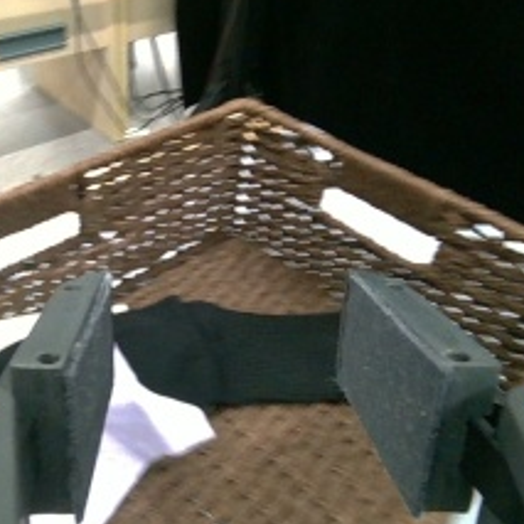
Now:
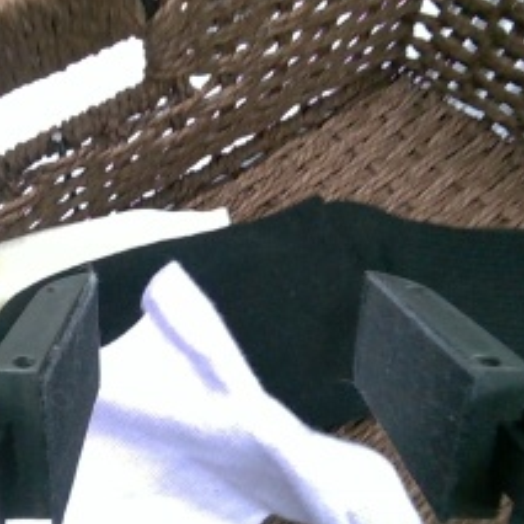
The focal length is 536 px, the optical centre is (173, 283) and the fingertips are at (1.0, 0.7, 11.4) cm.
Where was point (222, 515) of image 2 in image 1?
[120, 467]
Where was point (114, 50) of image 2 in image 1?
[60, 218]
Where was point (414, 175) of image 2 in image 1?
[241, 289]
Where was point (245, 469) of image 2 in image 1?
[130, 431]
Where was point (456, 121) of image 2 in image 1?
[268, 259]
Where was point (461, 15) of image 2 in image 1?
[260, 201]
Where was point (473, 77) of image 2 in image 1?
[271, 234]
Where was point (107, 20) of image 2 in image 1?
[58, 204]
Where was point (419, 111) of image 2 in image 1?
[247, 254]
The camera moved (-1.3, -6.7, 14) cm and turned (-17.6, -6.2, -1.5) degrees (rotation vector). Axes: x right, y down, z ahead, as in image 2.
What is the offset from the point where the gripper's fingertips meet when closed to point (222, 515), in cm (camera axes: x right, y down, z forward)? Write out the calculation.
In image 1: (120, 467)
Lens distortion: small
Corrected for the turn = (120, 467) rotated by (17.6, 6.2, 1.5) degrees = (177, 294)
Disparity in y = 294 - 515 = -221 px
Pixels from centre = 294 - 283 = 11 px
Depth = (focal length * move down - pixels from centre * move ahead) / disparity = (536 * (-6.7) - 11 * 14) / (-221) = (-3591.2 - 154) / (-221) = -3745.2 / (-221) = 16.9 cm
Right of the camera = (x - centre x) * depth / focal length = (222 - 173) * 16.9 / 536 = 1.5 cm
Down from the camera = (y - centre y) * depth / focal length = (515 - 283) * 16.9 / 536 = 7.3 cm
From the fingertips = (right, down, depth) - fingertips = (1.5, 7.3, 16.9) - (1.0, 0.7, 11.4) = (0.5, 6.6, 5.5) cm
Between the fingers? no
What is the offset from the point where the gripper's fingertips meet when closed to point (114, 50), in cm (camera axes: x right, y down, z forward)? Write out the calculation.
In image 1: (60, 218)
Lens distortion: small, but the shift is too small to rely on once the turn is undone
Estimated depth: about 19.1 cm
Right of the camera = (x - centre x) * depth / focal length = (114 - 173) * 19.1 / 536 = -2.1 cm
Down from the camera = (y - centre y) * depth / focal length = (50 - 283) * 19.1 / 536 = -8.3 cm
From the fingertips = (right, down, depth) - fingertips = (-2.1, -8.3, 19.1) - (1.0, 0.7, 11.4) = (-3.1, -9.0, 7.7) cm
Between the fingers? no
